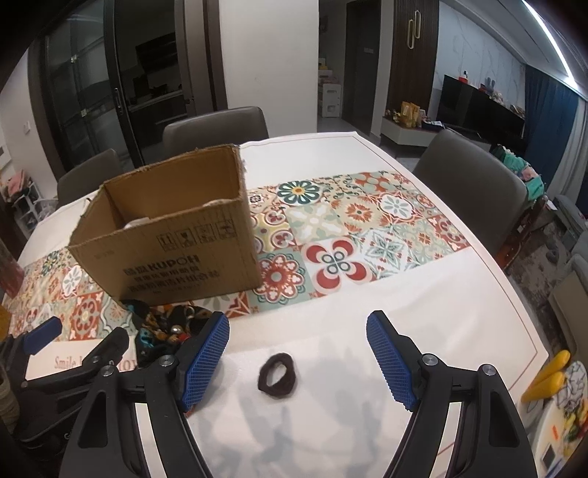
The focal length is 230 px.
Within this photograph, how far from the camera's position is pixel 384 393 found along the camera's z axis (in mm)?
216

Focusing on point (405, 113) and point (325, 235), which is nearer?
point (325, 235)

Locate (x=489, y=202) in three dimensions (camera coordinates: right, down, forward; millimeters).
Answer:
(483, -127, 406)

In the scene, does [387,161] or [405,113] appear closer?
[387,161]

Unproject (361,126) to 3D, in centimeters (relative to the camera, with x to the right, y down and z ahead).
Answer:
(93.9, -187.8, 288.0)

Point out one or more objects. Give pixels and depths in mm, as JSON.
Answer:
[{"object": "dark brown hair scrunchie", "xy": [278, 374], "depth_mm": 237}, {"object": "tiled table runner", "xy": [352, 228], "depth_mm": 394}, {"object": "scarf", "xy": [165, 327], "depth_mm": 240}, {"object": "box", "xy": [172, 235], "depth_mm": 201}]

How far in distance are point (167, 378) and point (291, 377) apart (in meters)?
0.191

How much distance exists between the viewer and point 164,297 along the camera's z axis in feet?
0.906

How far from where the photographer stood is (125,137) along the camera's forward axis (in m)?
1.128

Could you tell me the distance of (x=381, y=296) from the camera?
0.996ft

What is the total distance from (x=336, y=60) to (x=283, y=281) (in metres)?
4.023

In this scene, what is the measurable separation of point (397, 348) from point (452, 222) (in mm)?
455

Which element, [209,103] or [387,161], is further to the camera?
[209,103]

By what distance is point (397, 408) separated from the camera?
201 mm

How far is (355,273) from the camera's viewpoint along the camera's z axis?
1.088ft

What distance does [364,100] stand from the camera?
259.2 cm

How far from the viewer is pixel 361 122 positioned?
284.7cm

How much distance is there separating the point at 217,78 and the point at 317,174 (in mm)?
1152
